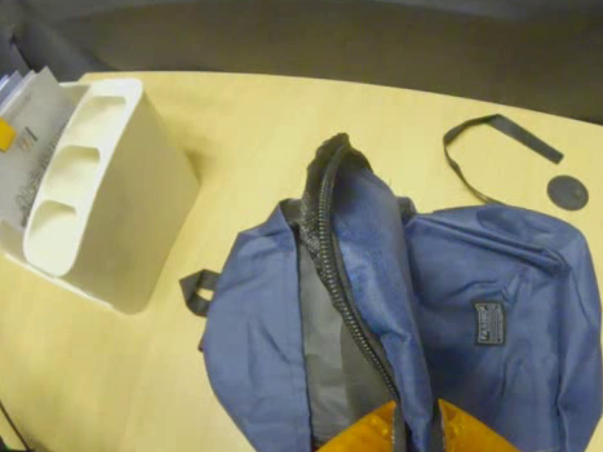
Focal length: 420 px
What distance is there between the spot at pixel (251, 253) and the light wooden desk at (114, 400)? That's roughly 285 mm.
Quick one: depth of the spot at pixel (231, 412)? 377 mm from the camera.
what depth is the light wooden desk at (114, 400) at About 448 mm.
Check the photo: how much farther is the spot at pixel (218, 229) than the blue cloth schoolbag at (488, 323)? The spot at pixel (218, 229) sits 187 mm further back.
